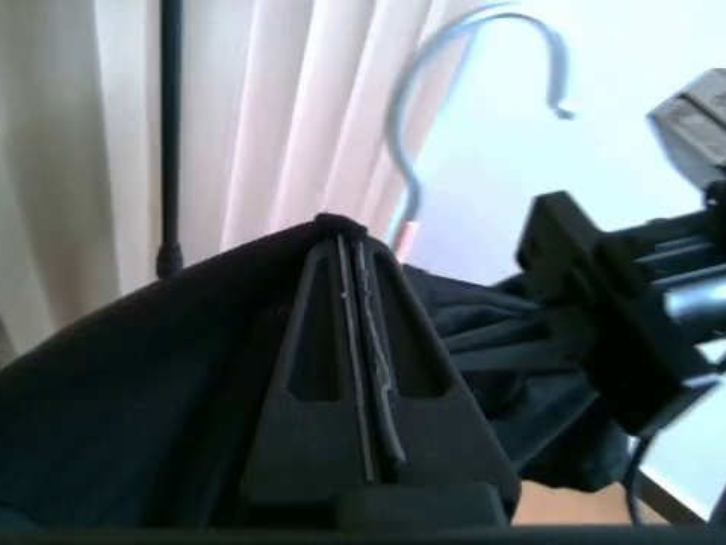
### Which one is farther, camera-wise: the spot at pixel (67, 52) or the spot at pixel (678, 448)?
spot at pixel (678, 448)

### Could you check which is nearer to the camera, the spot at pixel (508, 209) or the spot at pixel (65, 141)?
spot at pixel (65, 141)

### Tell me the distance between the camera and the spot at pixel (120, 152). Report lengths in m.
0.64

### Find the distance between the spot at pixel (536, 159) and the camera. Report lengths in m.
1.36

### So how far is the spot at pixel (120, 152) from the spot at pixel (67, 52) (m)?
0.16

